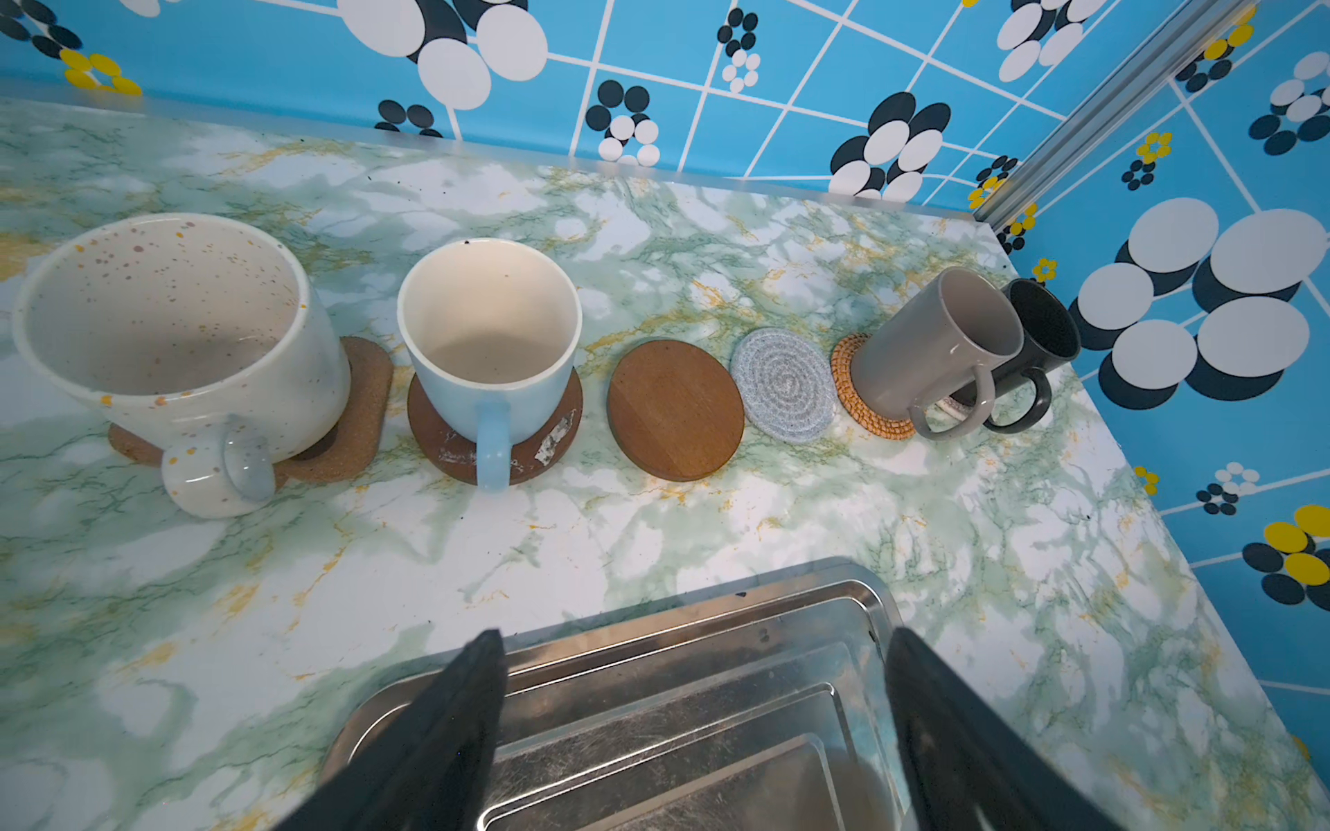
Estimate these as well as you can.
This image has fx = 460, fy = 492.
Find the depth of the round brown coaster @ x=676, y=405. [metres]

Its depth is about 0.358 metres.

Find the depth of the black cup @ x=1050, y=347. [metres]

Its depth is about 0.433 metres.

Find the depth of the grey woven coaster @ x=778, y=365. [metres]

Its depth is about 0.417 metres.

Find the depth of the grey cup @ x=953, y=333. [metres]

Its depth is about 0.341 metres.

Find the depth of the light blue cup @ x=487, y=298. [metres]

Its depth is about 0.264 metres.

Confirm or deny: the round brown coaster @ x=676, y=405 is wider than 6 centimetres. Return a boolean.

true

